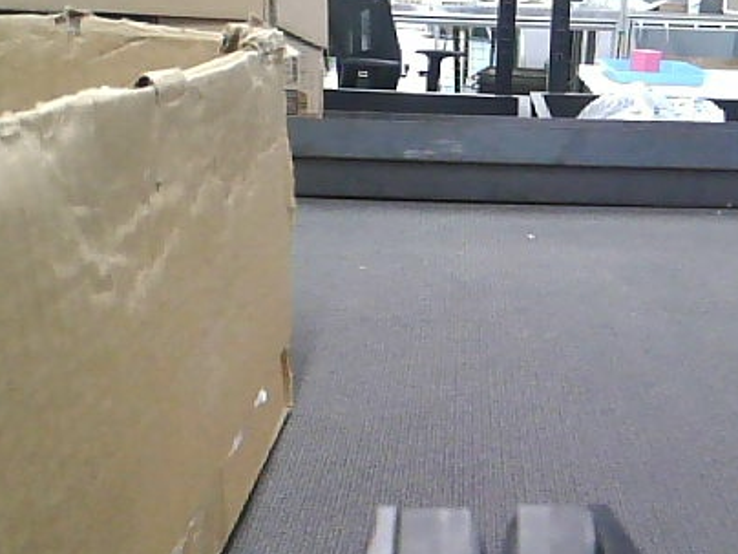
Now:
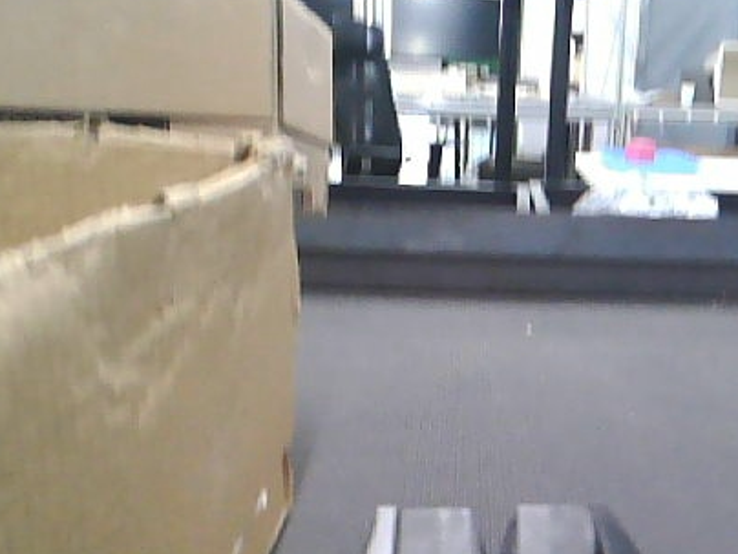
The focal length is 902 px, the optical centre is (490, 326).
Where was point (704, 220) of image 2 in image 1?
[711, 126]
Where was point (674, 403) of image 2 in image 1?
[677, 307]
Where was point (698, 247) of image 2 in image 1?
[704, 154]
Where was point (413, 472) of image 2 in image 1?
[414, 374]
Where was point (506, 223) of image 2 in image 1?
[508, 129]
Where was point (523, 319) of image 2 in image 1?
[524, 227]
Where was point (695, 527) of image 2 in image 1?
[696, 426]
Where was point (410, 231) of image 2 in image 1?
[408, 137]
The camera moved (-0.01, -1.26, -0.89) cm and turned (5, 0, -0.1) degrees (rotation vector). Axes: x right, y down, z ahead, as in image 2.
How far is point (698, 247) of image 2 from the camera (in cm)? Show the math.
Same point in image 1: (704, 154)
Lens distortion: small
Corrected for the turn = (704, 154) rotated by (-5, 0, 0.1) degrees = (702, 235)
Disparity in y = 235 - 247 = -12 px
Pixels from centre = 235 - 326 = -91 px
Depth = (focal length * move down - pixels from centre * move ahead) / disparity = (902 * (-1.26) - (-91) * (-0.89)) / (-12) = (-1136.52 - 80.99) / (-12) = -1217.51 / (-12) = 101.5 cm
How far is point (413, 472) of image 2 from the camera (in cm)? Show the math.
Same point in image 1: (414, 374)
Lens distortion: small
Corrected for the turn = (414, 374) rotated by (-5, 0, 0.1) degrees = (413, 453)
Disparity in y = 453 - 472 = -19 px
Pixels from centre = 453 - 326 = 127 px
Depth = (focal length * move down - pixels from centre * move ahead) / disparity = (902 * (-1.26) - 127 * (-0.89)) / (-19) = (-1136.52 - (-113.03)) / (-19) = -1023.49 / (-19) = 53.9 cm
